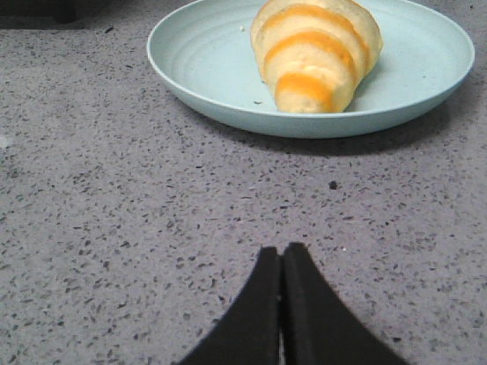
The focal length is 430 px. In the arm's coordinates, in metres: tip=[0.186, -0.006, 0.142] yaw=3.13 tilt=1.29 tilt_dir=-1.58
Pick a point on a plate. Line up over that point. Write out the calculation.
Plate: at (203, 56)
Spot straight below the gripper: (291, 351)
Error right in the picture ≈ -0.054 m
Error up in the picture ≈ 0.211 m
Picture right, in the arm's axes = (cos(yaw), sin(yaw)) = (cos(3.13), sin(3.13)) = (-1.000, 0.012)
Picture up, in the arm's axes = (-sin(yaw), cos(yaw)) = (-0.012, -1.000)
Move = error right × picture right + error up × picture up = -0.054 × (-1.000, 0.012) + 0.211 × (-0.012, -1.000) = (0.051, -0.212) m
Target = tip + move = (0.186, -0.006) + (0.051, -0.212) = (0.237, -0.218) m
Length of the move = √(0.051² + (-0.212)²) = 0.218 m
Lined up already (within 0.02 m)? 0.218 ≥ 0.02, so no
